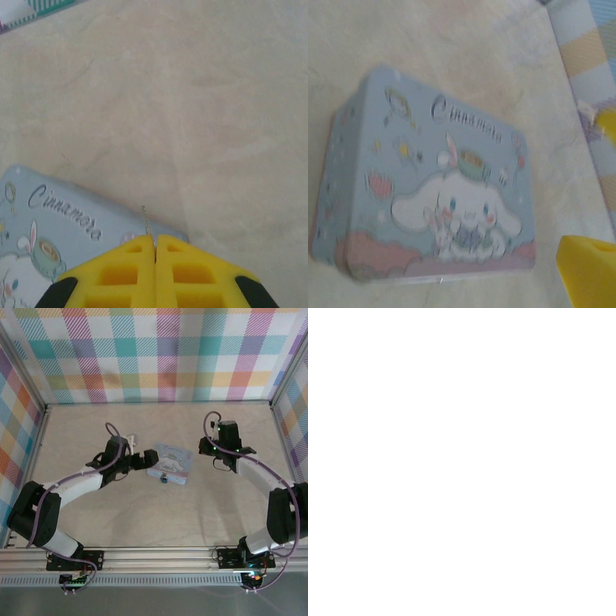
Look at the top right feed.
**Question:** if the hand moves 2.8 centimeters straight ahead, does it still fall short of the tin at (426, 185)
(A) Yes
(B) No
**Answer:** A

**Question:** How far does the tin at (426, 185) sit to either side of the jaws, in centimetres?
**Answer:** left 0.2 centimeters

